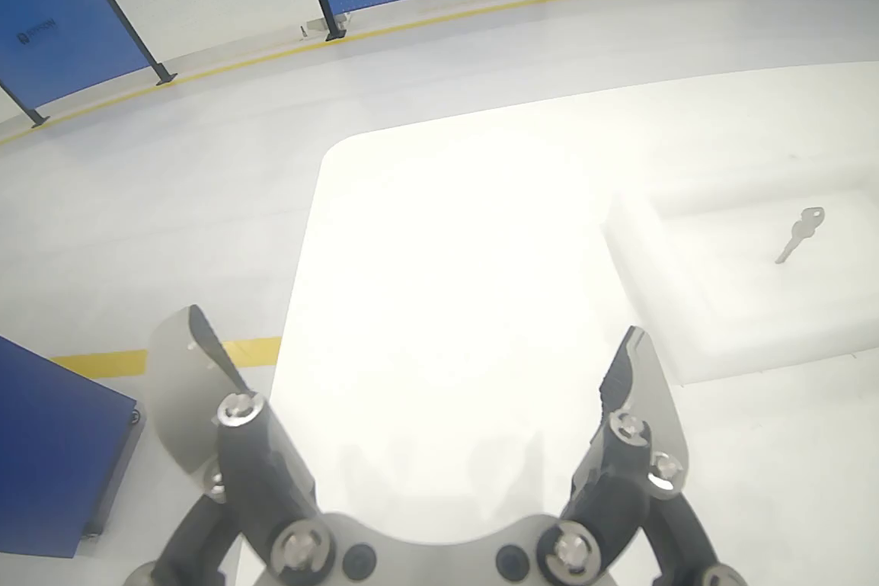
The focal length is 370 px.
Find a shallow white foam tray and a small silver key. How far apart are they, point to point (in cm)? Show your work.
Shallow white foam tray: at (653, 305), depth ~ 27.0 cm
Small silver key: at (799, 235), depth ~ 25.7 cm
Offset in the image plane ~ 12.0 cm
Depth offset = 27.0 - 25.7 = 1.3 cm
Straight-line distance = sqrt(offset in the image plane**2 + depth offset**2) = sqrt(12.0**2 + 1.3**2) = 12.1 cm
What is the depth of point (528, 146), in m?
0.428
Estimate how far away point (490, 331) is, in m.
0.299
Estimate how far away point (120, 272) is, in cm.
155.6
